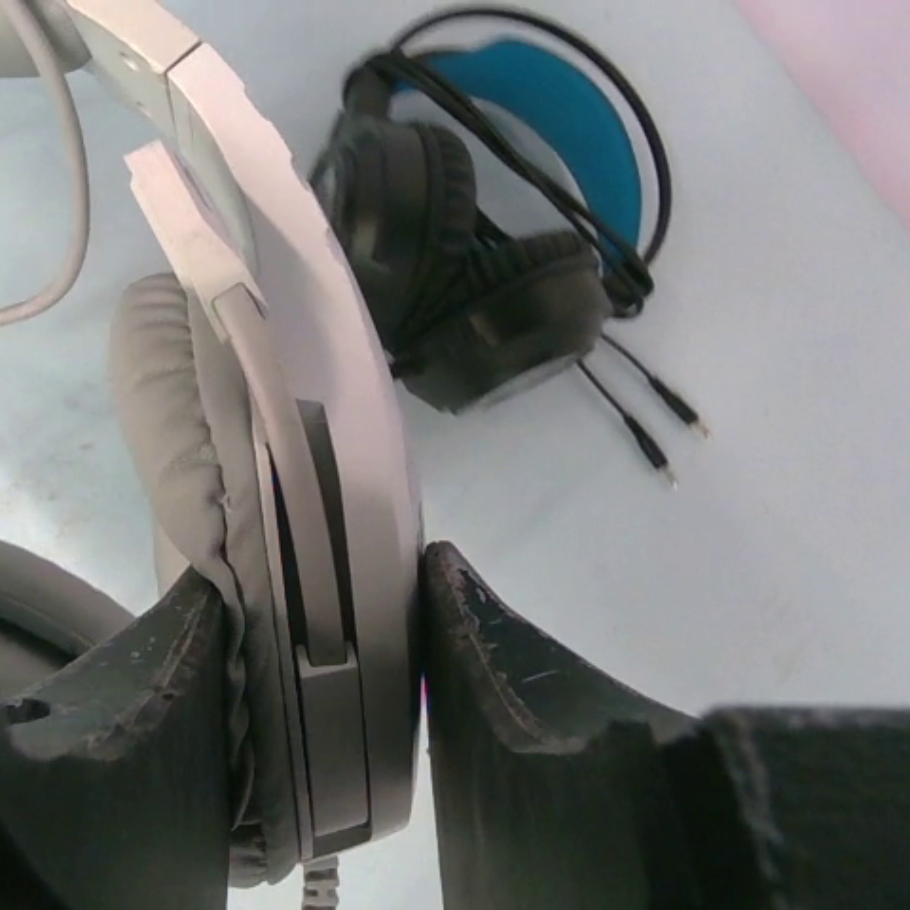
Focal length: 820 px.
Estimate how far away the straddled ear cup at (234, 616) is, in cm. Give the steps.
Actual size ≈ 9.7 cm
Edge pixels: (151, 277), (294, 862)
Size in the image = √((294 - 151)² + (862 - 277)²) = 602 px
Distance from the camera = focal length × actual size / size in the image = 820 × 9.7 / 602 = 13.2 cm
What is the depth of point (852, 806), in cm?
3.1
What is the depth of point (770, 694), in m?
0.445
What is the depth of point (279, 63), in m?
0.423
